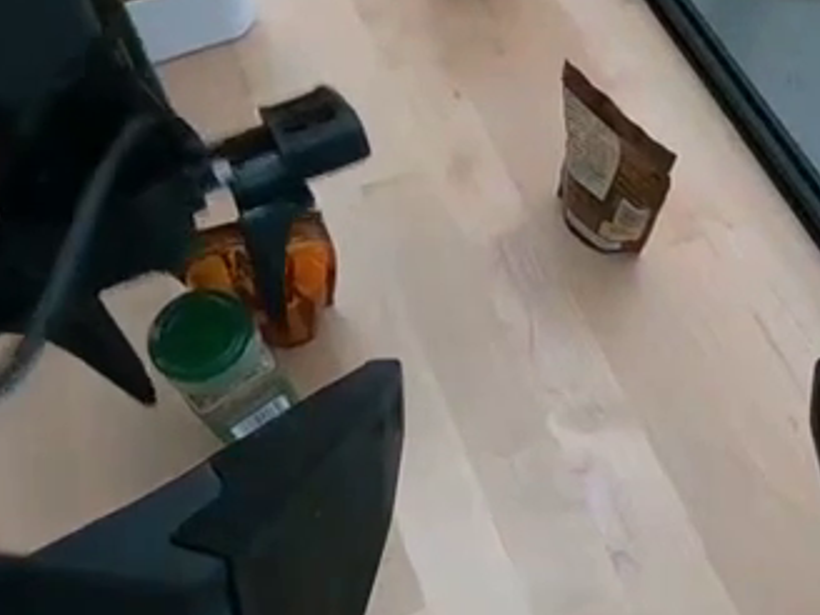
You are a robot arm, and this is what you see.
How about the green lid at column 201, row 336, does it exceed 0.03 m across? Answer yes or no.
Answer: Yes.
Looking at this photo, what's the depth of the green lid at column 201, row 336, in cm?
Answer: 34.4 cm.
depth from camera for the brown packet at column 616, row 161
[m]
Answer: 0.433 m.
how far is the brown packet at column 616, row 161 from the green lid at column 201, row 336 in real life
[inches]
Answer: 8.7 in.
